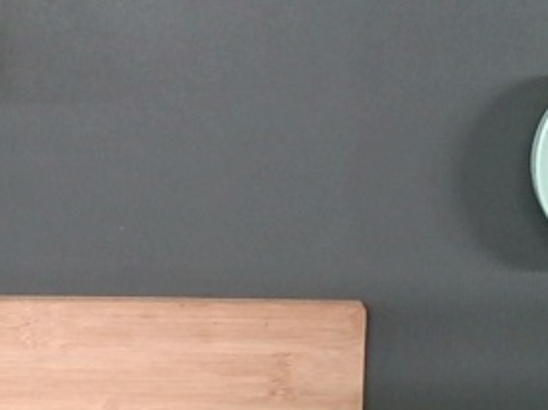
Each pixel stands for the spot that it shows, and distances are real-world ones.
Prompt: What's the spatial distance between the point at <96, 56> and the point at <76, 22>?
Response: 26 millimeters

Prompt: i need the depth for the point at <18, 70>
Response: 524 millimeters

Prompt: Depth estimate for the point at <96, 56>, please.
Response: 524 millimeters

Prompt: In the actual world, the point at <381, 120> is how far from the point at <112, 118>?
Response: 184 millimeters

